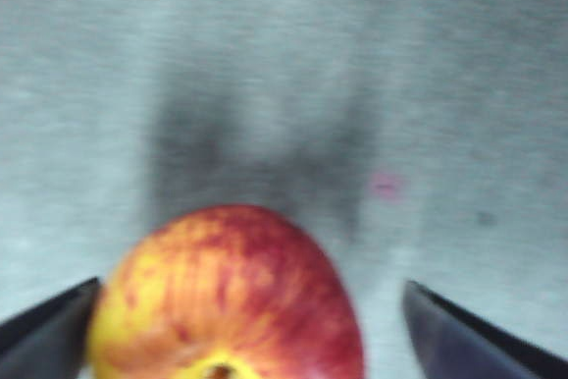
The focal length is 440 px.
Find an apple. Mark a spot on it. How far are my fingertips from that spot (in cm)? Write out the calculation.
Where the fingertips would meet: at (261, 289), depth ≈ 13.4 cm
Apple: at (225, 315), depth ≈ 9.5 cm
Forward = object depth − fingertip depth = 9.5 − 13.4 = -3.9 cm
Right of the fingertips ≈ -0.8 cm
Down from the fingertips ≈ -0.2 cm
Distance = √(forward² + right² + down²) = √((-3.9)² + (-0.8)² + (-0.2)²) = 4.0 cm
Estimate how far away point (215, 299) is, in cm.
9.5
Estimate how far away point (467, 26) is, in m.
0.149
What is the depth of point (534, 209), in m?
0.158
